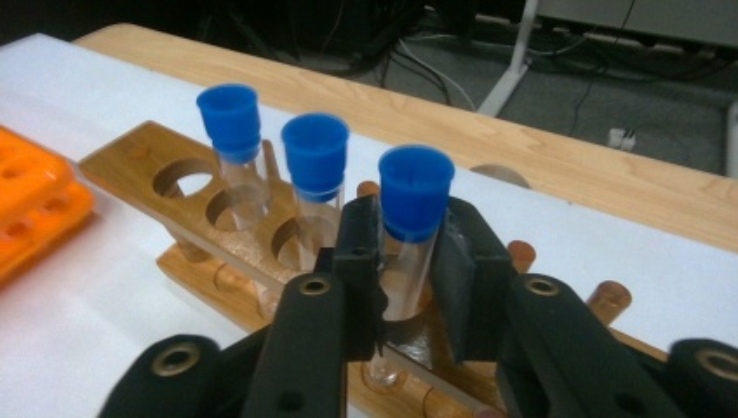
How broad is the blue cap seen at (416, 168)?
About 12 millimeters, judging by the image.
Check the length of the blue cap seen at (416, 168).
Around 19 millimeters long.
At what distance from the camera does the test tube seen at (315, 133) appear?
Roughly 92 millimeters.
